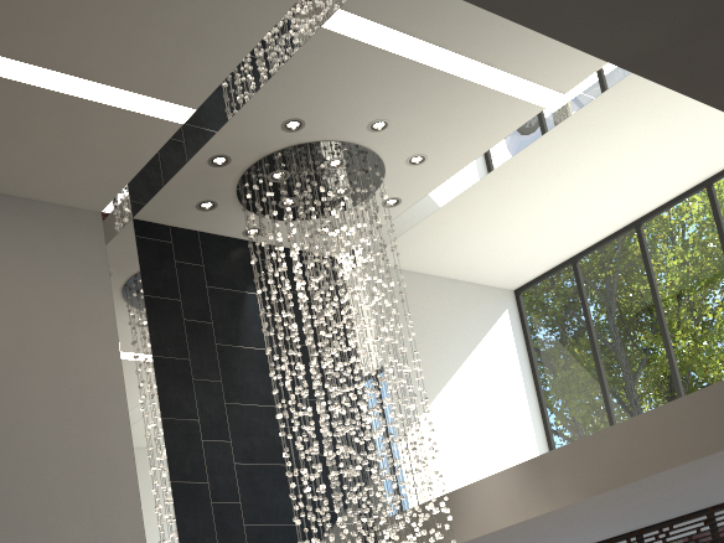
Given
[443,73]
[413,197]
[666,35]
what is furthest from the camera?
[413,197]

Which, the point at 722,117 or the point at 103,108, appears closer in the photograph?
the point at 103,108

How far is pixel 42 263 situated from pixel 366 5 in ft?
10.9

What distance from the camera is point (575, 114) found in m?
9.46

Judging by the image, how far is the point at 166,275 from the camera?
31.6 ft

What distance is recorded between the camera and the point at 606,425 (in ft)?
37.5

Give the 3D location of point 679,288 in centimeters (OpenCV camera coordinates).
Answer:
(322, 18, 1105)

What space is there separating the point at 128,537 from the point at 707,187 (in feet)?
21.6

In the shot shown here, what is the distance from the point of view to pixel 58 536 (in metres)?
7.86

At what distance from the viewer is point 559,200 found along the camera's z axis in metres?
10.8

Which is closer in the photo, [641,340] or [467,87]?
[467,87]

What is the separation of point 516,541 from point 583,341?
2.70 m

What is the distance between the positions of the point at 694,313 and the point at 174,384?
17.2ft

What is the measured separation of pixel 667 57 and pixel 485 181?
287 inches

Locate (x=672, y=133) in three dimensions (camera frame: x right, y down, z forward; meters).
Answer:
(2.77, -1.19, 10.05)

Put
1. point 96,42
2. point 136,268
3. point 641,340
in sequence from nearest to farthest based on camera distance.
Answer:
point 96,42 → point 136,268 → point 641,340

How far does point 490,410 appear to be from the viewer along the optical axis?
11601 mm

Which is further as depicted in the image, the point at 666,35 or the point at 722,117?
the point at 722,117

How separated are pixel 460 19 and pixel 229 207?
2.83 metres

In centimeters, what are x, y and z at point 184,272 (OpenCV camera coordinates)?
(-159, 2, 976)

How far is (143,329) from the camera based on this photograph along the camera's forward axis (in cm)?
921

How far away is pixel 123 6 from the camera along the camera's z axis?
7276 mm

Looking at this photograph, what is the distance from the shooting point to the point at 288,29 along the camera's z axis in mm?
7772
